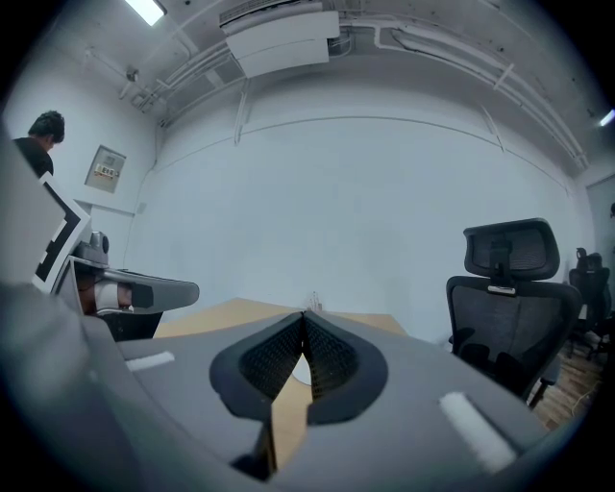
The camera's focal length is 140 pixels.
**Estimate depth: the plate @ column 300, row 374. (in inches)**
13in

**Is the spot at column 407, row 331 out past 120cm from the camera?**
no

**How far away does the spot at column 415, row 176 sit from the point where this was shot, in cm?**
75cm

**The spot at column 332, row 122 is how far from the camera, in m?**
0.91m

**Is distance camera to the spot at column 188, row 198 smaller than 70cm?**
no

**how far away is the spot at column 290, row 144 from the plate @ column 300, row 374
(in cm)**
129cm

